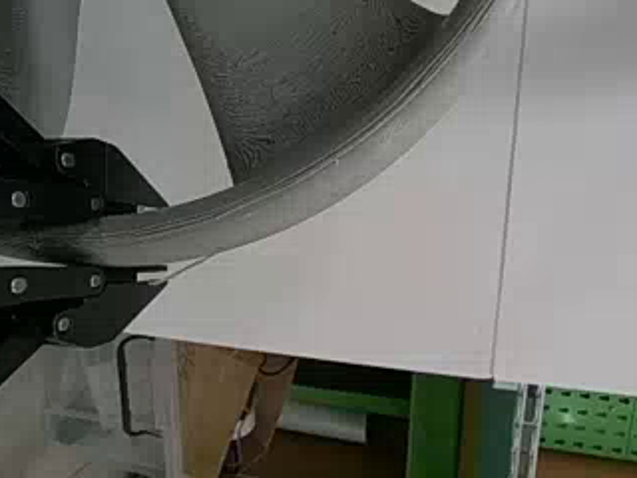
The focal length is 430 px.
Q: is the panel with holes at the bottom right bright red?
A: no, the panel with holes is green.
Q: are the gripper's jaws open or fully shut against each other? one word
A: open
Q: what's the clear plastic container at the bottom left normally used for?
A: it's normally used for storing things.
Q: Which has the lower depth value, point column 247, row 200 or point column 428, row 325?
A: Point column 247, row 200.
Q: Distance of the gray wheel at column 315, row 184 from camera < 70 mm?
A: No.
